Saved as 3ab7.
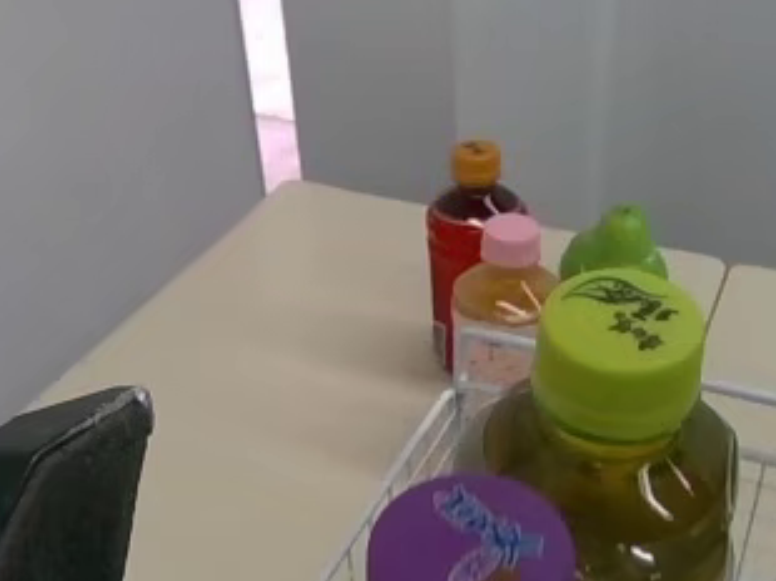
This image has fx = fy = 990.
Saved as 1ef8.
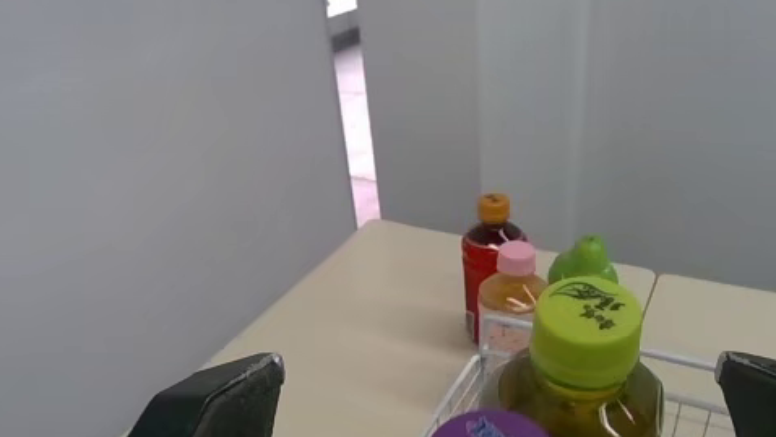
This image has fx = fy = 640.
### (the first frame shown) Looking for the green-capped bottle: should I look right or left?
Right.

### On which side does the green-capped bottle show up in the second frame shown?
Right.

